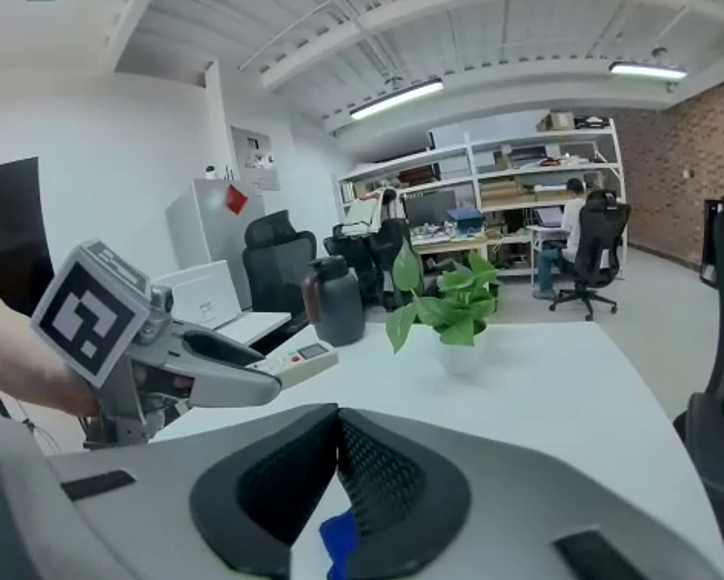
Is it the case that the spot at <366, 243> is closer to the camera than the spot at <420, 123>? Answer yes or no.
Yes.

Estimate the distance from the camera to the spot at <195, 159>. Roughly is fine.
~1.5 m.

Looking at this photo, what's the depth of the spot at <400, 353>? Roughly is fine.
~0.5 m.

